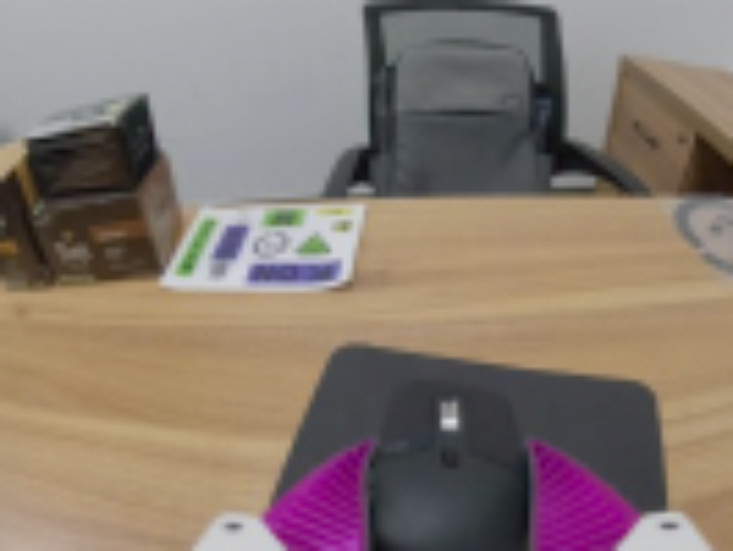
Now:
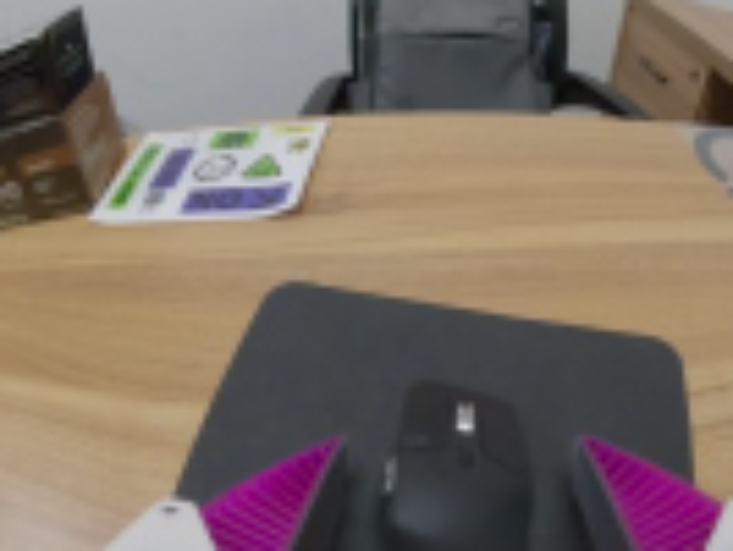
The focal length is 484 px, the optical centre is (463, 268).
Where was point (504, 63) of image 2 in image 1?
[508, 138]
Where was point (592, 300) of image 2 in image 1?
[586, 354]
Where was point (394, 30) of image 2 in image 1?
[409, 109]
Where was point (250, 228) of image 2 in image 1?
[309, 298]
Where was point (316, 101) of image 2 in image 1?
[340, 173]
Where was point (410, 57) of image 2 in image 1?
[425, 134]
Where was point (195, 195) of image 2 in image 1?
[257, 268]
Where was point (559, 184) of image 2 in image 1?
[559, 259]
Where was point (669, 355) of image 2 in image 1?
[646, 394]
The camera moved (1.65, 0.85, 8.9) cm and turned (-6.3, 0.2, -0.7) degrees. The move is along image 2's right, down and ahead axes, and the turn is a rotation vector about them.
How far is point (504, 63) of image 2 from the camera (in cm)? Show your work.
Match in image 1: (508, 138)
Lens distortion: too large to triangulate
Estimated depth ≈ 77.7 cm
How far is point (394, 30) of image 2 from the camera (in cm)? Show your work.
Match in image 1: (409, 109)
Lens distortion: too large to triangulate
Estimated depth ≈ 71.6 cm
